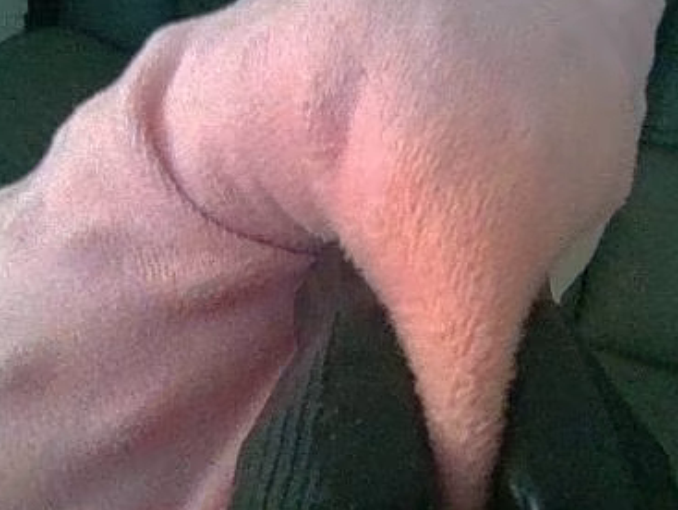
Measured from the camera, the surface at (405, 239) is 2.8 in away.
The distance between the lens and the surface at (484, 87) is 3.0 in.
Seen from the camera, the surface at (307, 174) lies at a depth of 3.4 in.
The real-world distance between the surface at (484, 87) and the surface at (433, 152) is approximately 0.4 in.
Between the surface at (436, 231) and the surface at (263, 350), the nearer to the camera turns out to be the surface at (436, 231).
